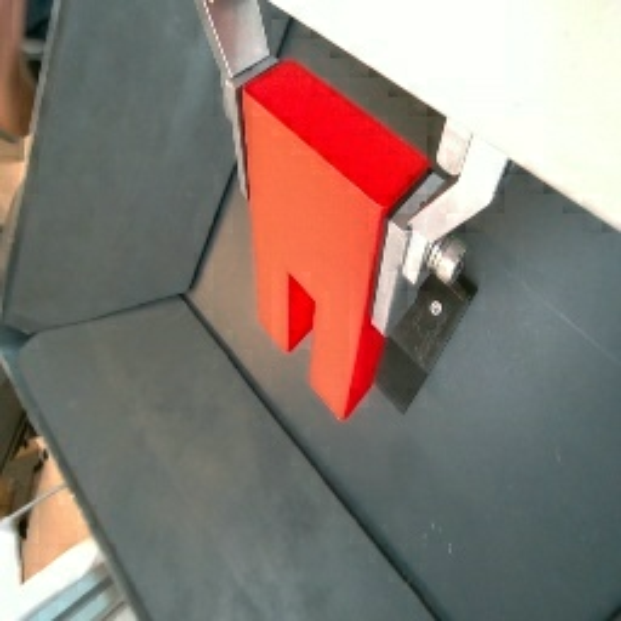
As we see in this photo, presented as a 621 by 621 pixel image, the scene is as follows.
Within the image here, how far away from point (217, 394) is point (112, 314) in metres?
0.177

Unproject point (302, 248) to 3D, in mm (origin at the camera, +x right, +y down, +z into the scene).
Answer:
(0, -17, 142)

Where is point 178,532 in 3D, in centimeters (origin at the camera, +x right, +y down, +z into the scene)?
(-13.6, 18.1, 40.8)

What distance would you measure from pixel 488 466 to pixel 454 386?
0.063 meters

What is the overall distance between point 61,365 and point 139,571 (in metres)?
0.226

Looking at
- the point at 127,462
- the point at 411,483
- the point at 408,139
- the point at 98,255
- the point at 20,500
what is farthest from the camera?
the point at 20,500

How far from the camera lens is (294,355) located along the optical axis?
17.56 inches

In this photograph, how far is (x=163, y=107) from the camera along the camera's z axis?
424mm

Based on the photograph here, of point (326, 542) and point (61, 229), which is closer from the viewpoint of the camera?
point (326, 542)

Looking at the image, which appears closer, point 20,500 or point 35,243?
point 35,243

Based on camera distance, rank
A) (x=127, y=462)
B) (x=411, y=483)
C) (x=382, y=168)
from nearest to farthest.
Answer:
(x=382, y=168)
(x=411, y=483)
(x=127, y=462)

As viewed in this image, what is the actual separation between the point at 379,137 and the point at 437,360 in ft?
0.932

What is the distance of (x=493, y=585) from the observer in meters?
0.358

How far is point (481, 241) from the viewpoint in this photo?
34.2 cm

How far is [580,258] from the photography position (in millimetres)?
307

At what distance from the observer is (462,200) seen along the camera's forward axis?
0.287 feet

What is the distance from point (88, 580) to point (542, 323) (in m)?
0.510

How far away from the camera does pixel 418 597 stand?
38.6 centimetres

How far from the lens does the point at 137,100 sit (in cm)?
41.8

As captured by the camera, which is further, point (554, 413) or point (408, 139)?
point (408, 139)

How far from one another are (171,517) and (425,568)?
0.902ft

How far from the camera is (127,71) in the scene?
0.406m

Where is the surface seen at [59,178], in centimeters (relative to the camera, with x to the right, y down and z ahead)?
(-28.5, -11.6, 43.8)
